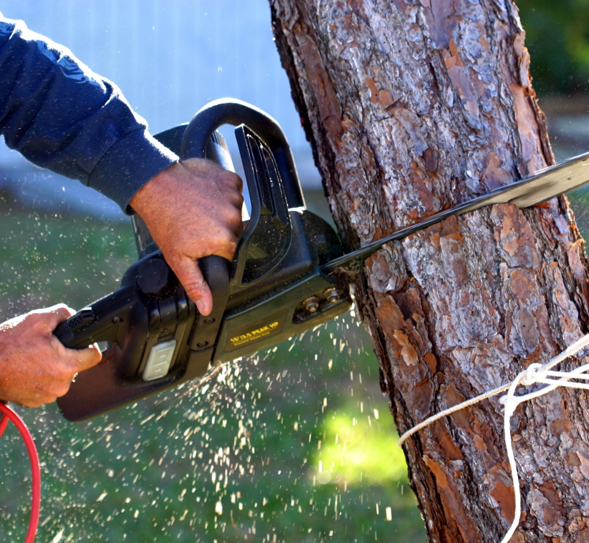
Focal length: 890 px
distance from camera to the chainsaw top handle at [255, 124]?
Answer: Roughly 100.0 centimetres.
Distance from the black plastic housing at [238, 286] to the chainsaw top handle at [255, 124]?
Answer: Roughly 19.6 centimetres.
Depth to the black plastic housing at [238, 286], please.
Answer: Roughly 92.9 centimetres.
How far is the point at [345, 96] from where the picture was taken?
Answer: Roughly 92.2 centimetres.
